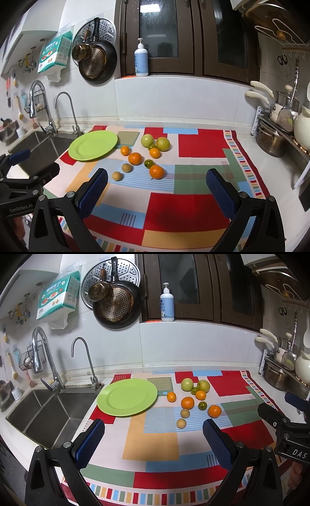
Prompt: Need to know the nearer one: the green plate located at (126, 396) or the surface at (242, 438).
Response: the surface at (242, 438)

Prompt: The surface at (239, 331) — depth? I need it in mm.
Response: approximately 443mm

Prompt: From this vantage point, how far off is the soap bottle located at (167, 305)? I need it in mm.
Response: approximately 421mm

